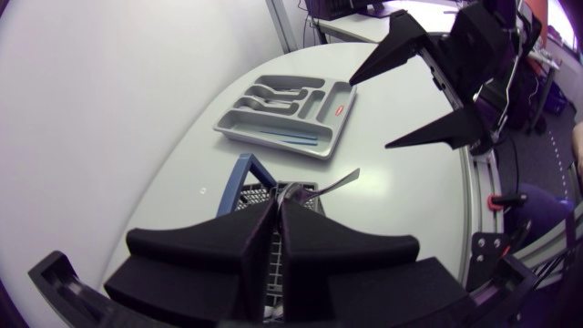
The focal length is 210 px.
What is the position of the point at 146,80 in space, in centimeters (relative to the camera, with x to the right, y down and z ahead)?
(-46.7, -23.2, 56.6)

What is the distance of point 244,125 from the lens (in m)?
0.637

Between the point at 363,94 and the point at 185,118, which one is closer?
the point at 363,94

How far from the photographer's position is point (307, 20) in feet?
4.207

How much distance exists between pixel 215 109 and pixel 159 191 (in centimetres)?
37.9

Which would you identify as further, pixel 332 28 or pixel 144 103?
pixel 332 28

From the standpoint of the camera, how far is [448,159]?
1.150 feet

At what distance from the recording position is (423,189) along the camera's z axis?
337 mm

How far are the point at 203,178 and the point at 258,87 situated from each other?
0.348 meters

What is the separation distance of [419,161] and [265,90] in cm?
51.3

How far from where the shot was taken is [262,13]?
1.056m

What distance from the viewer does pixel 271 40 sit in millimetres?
1174

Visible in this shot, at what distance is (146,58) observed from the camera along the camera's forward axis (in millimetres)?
545

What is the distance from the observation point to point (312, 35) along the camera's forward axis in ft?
4.692

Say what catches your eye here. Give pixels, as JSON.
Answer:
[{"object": "red label", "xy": [339, 111]}]

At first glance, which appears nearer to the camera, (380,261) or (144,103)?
(380,261)

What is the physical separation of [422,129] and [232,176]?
193mm

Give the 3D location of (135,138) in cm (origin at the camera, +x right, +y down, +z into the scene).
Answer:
(-49.5, -3.2, 56.5)
